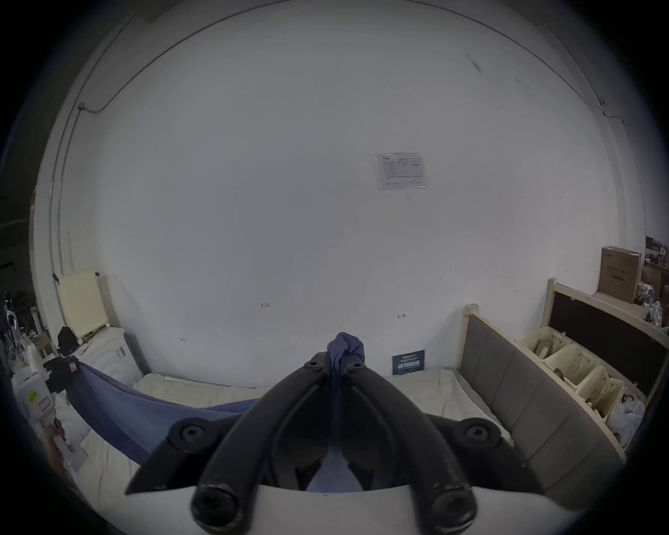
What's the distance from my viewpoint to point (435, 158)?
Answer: roughly 72.0 cm
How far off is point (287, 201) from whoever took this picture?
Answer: roughly 77.3 cm
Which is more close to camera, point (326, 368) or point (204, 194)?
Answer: point (326, 368)
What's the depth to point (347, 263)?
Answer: roughly 81.5 cm
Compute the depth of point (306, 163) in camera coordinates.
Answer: roughly 74.1 cm
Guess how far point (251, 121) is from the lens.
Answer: roughly 69.8 cm
